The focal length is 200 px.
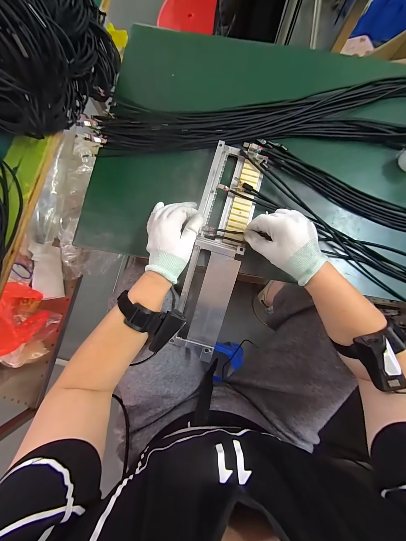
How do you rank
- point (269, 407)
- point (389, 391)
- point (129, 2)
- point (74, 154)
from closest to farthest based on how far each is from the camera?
point (389, 391) → point (269, 407) → point (74, 154) → point (129, 2)

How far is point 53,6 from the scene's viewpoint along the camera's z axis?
26.0 centimetres

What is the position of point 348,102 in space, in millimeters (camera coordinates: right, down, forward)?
(290, -336, 391)

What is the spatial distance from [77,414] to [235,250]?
1.051ft

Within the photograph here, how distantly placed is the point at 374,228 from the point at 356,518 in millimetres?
401

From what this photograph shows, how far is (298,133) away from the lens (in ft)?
1.267

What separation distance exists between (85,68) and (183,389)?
62.4cm

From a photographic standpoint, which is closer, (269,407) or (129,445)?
(129,445)

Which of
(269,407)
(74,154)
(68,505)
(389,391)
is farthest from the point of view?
(74,154)

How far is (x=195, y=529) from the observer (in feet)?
0.478

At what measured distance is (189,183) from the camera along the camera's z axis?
378 millimetres

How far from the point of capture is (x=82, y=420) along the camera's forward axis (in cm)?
24.5

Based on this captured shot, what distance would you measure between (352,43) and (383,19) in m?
0.178

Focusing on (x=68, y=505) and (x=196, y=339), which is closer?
(x=68, y=505)

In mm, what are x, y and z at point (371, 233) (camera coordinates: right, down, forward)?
(317, -70, 367)

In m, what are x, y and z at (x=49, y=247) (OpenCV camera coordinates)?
(-0.520, -0.078, 0.660)

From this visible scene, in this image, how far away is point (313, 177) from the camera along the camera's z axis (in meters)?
0.374

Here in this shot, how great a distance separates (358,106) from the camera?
39.8cm

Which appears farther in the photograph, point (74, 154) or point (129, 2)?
point (129, 2)

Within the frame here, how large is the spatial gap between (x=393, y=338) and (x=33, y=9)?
0.604 meters

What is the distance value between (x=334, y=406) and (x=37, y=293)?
80.5 centimetres

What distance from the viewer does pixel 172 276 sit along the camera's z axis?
0.976 feet

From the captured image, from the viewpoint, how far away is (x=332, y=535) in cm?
14.3
